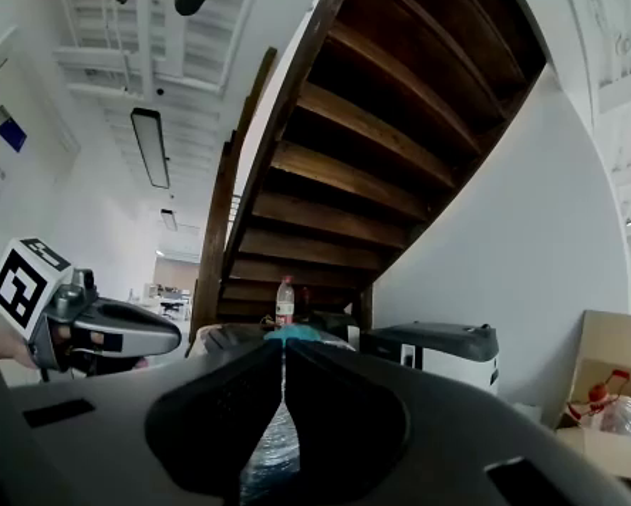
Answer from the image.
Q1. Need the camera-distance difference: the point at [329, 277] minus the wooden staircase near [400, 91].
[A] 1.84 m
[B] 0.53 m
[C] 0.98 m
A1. [C]

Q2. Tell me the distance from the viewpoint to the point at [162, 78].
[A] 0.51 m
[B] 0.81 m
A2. [B]

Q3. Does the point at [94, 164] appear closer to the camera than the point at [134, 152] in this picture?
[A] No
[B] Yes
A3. [B]

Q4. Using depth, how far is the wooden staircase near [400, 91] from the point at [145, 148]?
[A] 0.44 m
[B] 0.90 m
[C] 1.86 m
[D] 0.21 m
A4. [C]

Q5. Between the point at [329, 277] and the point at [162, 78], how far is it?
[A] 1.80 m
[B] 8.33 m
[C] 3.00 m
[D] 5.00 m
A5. [A]

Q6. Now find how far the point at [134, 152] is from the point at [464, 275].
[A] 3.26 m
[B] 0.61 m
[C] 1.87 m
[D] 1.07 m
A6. [A]

